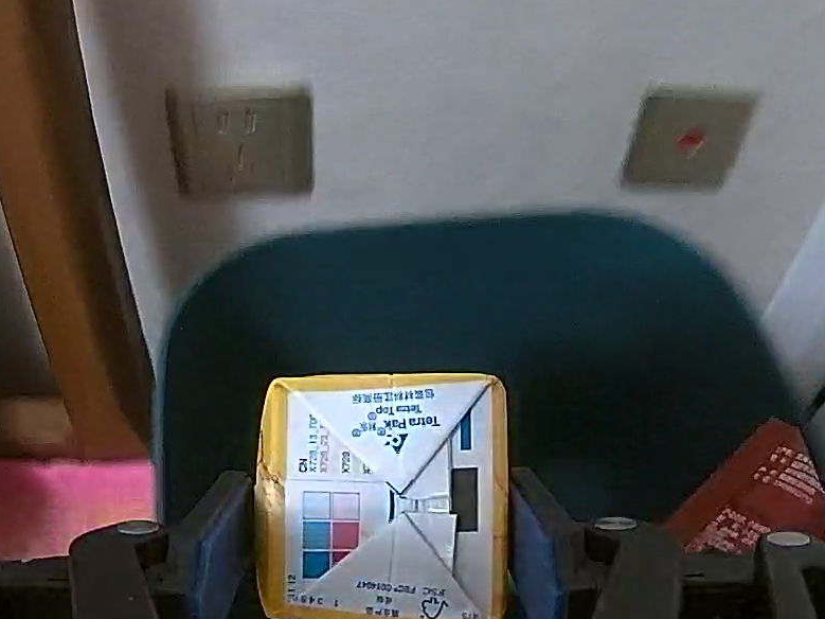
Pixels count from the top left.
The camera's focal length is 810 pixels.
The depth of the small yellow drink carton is 121 mm.
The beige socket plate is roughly 79 mm across.
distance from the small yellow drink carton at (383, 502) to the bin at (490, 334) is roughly 213 mm
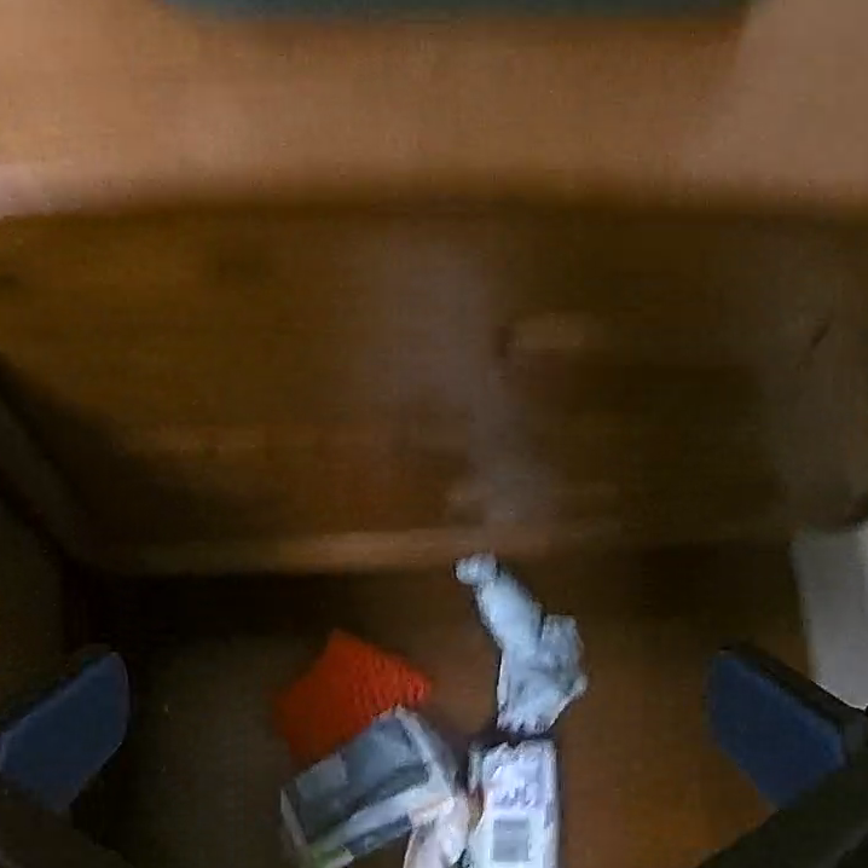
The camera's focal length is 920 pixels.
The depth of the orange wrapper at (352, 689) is 577 mm.
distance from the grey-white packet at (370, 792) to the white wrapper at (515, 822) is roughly 96 mm
